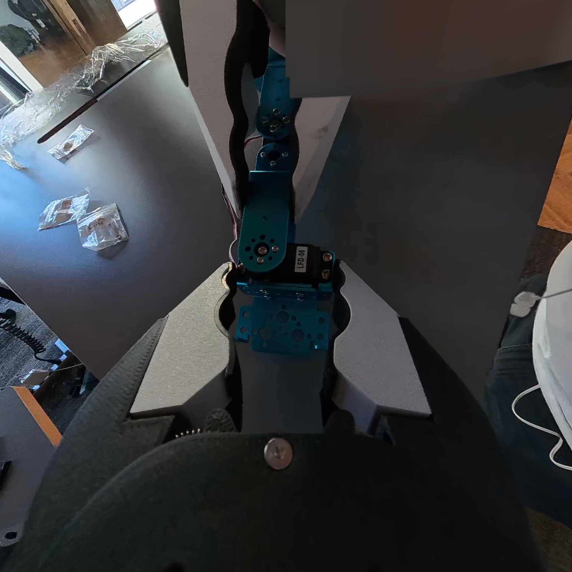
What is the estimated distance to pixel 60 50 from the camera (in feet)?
6.464

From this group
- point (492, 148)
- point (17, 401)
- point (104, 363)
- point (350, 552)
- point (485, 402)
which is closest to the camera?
point (350, 552)

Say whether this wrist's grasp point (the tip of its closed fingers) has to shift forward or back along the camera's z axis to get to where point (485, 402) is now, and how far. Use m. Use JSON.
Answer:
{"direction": "forward", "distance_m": 0.192}

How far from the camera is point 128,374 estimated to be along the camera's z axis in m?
0.071

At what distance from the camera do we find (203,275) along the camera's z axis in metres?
0.196

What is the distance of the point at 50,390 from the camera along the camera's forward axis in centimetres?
133.1

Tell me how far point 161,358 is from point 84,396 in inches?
66.31

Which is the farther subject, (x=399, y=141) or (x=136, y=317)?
(x=399, y=141)

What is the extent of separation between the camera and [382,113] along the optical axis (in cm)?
24.6

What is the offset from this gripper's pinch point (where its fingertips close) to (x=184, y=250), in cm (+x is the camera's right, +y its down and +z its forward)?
(-8.9, -1.7, 5.9)

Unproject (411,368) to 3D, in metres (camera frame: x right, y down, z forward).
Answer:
(0.038, 0.025, 0.072)

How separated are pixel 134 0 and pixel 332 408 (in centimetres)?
450.1

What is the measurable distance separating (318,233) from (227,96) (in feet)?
0.359

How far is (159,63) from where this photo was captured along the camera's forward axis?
40.8 centimetres

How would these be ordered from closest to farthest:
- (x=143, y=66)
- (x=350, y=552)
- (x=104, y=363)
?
(x=350, y=552)
(x=104, y=363)
(x=143, y=66)

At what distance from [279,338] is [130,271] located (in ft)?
0.506

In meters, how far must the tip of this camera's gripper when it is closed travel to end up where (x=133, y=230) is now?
0.174

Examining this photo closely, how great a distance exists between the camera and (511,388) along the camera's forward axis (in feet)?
1.024

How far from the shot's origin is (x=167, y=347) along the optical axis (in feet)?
0.262

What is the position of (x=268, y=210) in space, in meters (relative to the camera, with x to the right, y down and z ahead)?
(-0.010, -0.041, 0.131)

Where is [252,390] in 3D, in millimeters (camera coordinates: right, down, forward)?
(-21, 65, 150)

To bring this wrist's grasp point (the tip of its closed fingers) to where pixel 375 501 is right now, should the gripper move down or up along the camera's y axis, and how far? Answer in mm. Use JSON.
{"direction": "down", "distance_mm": 53}

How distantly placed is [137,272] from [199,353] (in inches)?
6.71

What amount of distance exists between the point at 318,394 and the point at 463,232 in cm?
15.1

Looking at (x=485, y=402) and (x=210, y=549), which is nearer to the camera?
(x=210, y=549)

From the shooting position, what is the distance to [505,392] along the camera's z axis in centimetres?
31.9

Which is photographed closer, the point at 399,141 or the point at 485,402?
the point at 399,141
